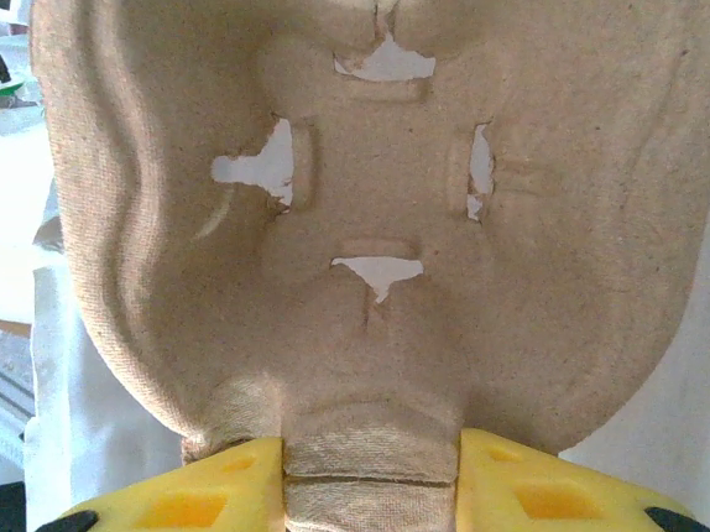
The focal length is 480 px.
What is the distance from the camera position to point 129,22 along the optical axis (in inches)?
2.94

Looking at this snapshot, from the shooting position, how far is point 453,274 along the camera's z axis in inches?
4.52

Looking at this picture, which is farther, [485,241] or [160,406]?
[485,241]

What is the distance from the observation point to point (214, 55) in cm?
9.2

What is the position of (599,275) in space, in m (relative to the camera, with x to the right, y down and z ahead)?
(0.044, 0.002, 0.086)

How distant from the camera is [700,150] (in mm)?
73

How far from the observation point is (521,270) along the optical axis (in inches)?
4.06

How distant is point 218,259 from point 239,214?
11 mm

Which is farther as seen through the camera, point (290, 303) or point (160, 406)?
point (290, 303)

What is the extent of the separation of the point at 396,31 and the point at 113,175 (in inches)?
2.38

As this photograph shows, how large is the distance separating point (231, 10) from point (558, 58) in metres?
0.060

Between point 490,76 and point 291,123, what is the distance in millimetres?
45

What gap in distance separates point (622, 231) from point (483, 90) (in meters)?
0.043

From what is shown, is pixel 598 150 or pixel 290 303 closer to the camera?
pixel 598 150

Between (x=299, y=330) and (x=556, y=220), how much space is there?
0.056m

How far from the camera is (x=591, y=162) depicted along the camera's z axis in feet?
0.271

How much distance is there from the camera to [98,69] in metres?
0.073

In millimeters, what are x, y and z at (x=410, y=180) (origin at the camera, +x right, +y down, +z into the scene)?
(13, -21, 117)

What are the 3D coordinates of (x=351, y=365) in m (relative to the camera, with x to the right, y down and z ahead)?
(-0.001, 0.019, 0.094)

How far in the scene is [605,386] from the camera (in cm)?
8.7

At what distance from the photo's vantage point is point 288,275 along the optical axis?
11.5 cm
